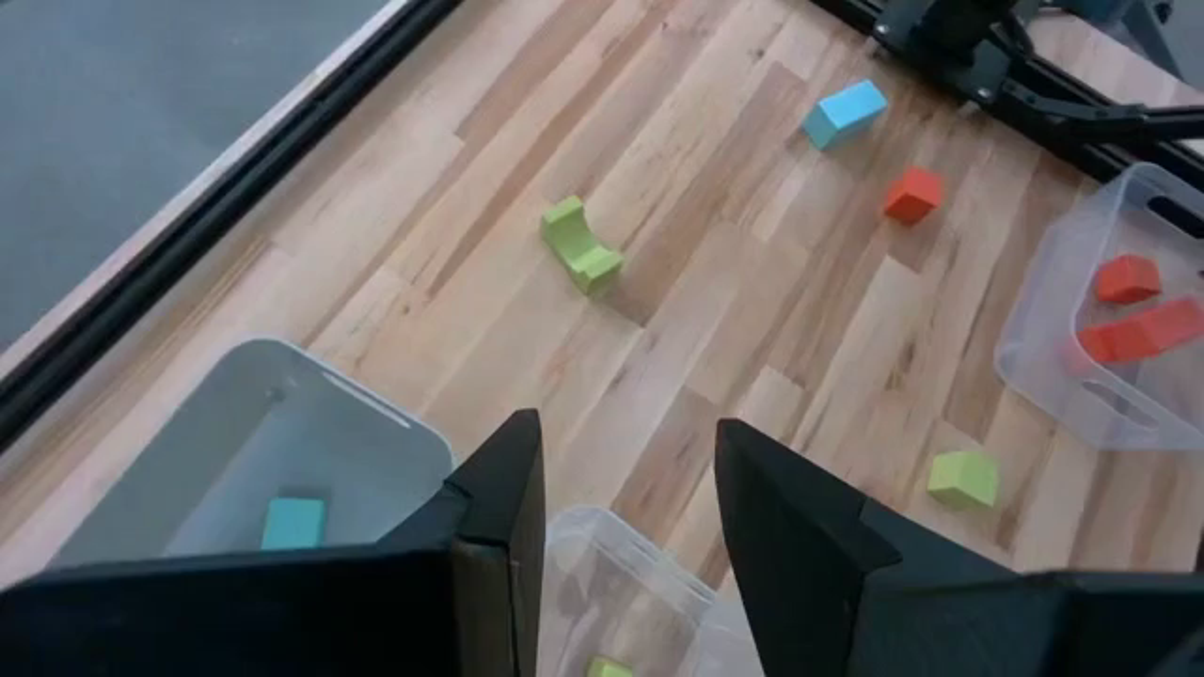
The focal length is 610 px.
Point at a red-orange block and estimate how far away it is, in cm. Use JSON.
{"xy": [917, 190], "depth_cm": 49.0}
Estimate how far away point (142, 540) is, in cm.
32.7
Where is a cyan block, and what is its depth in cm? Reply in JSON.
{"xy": [847, 111], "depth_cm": 50.2}
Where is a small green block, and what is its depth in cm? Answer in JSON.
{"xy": [964, 480], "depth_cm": 42.0}
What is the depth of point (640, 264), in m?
0.461
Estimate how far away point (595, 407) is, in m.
0.422
